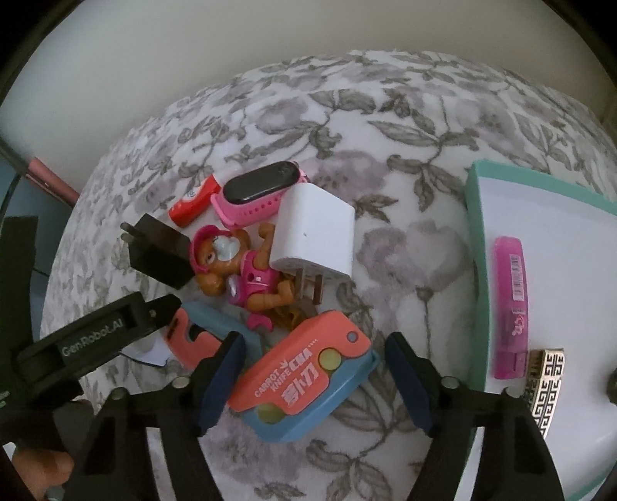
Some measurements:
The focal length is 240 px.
Range to the spot at (x=267, y=142)? Use cm. Leave out the unit. 19.9
Find which of the spot at (x=175, y=122) and the spot at (x=469, y=146) lies farther from the camera. spot at (x=175, y=122)
How far away from the viewer does the spot at (x=159, y=347) sit? Use cm. Leave out the unit. 14.3
what's the real distance the spot at (x=267, y=142) to the spot at (x=398, y=137)
Use cm. Leave out the unit. 12.0
Pick the nearer of the spot at (x=398, y=137) and the spot at (x=329, y=276). spot at (x=329, y=276)
